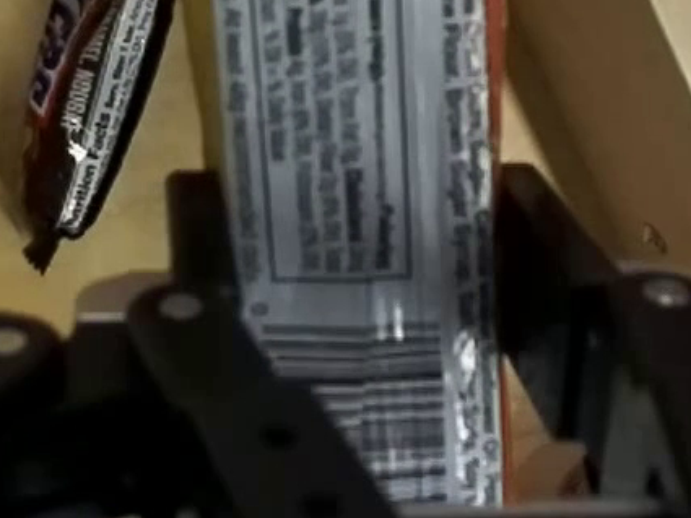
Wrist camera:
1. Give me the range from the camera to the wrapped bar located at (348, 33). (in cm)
The wrapped bar located at (348, 33) is at a depth of 15.1 cm.
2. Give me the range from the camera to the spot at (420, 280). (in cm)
The spot at (420, 280) is at a depth of 16.4 cm.
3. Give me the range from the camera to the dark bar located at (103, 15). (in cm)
The dark bar located at (103, 15) is at a depth of 28.5 cm.
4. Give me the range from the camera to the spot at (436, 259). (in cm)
The spot at (436, 259) is at a depth of 16.3 cm.
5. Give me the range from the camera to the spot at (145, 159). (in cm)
The spot at (145, 159) is at a depth of 33.7 cm.
